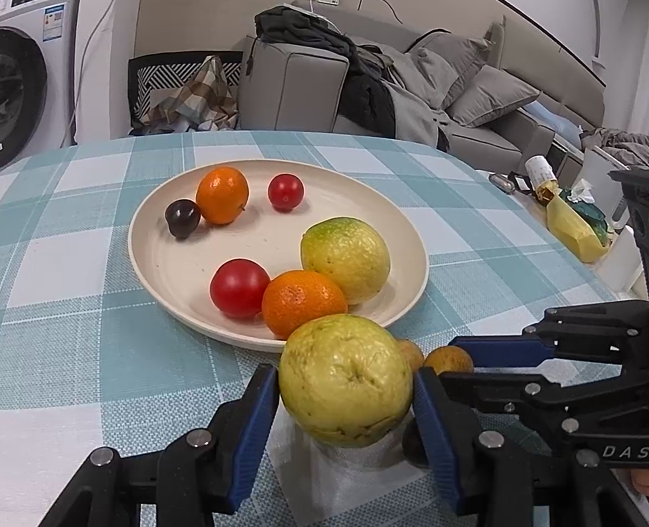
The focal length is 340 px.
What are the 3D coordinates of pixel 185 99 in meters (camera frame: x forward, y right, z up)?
(1.244, -0.598, 0.704)

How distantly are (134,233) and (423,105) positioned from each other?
1125mm

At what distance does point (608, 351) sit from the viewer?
0.13m

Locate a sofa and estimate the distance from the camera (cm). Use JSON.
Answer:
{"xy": [485, 145], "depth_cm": 122.6}

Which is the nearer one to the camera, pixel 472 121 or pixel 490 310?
pixel 490 310

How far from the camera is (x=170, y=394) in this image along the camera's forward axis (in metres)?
0.14

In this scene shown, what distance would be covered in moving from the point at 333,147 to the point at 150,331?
34.0cm

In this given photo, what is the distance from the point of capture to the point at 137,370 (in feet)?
0.47

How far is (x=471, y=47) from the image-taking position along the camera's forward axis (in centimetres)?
112.7

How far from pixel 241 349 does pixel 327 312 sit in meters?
0.05

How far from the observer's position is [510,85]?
1.25 meters

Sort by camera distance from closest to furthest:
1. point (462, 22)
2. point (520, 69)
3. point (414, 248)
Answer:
point (414, 248) → point (462, 22) → point (520, 69)

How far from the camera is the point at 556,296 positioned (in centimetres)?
27.4

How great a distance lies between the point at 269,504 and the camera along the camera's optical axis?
0.364 ft

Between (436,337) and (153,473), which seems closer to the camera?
(153,473)

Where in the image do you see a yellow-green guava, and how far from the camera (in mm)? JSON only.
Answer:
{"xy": [346, 381], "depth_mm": 100}

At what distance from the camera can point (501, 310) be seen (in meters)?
0.24

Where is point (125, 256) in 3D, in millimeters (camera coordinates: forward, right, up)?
(203, -135, 6)

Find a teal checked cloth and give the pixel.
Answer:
[51,325]

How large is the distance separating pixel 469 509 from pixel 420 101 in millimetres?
1222
